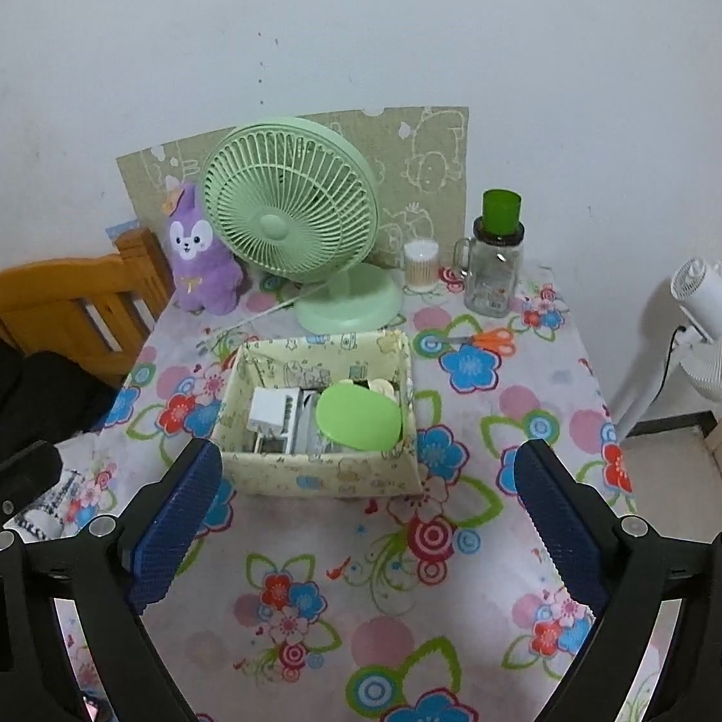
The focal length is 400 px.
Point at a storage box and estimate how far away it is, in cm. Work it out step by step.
Position in the image: (297, 361)
Edge pixels: (308, 336), (318, 496)
Size in pixels = √((318 − 308)² + (496 − 336)²) = 160 px
Actual size ≈ 17.5 cm
Depth = focal length × actual size ÷ size in pixels = 400 × 17.5 ÷ 160 = 43.8 cm
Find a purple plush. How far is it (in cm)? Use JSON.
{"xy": [208, 274], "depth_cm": 60.0}
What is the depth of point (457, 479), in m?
0.401
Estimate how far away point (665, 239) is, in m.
0.600
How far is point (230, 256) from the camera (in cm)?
61.8
